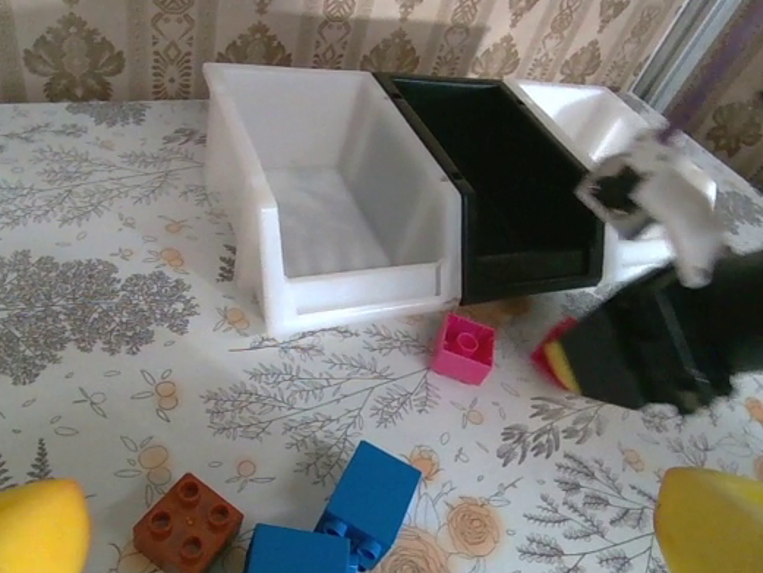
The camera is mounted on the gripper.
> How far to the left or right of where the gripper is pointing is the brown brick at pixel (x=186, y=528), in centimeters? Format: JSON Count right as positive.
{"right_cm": -7.1}
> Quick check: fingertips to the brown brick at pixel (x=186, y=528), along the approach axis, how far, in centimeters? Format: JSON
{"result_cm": 9.4}
